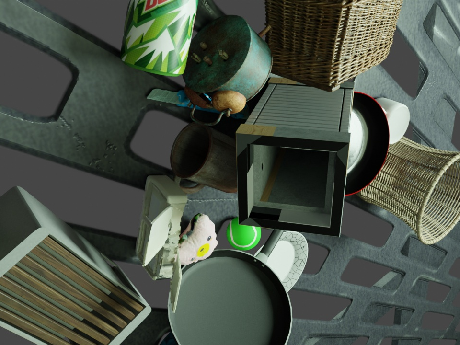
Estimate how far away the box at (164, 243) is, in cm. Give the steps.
Opposite edges: (180, 187), (170, 309)
Actual span ≈ 17.7 cm
Apparent span = √((180 - 170)² + (309 - 187)²) = 122 px
Focal length ≈ 440 px
Depth = focal length × actual span / apparent span = 440 × 17.7 / 122 = 63.8 cm
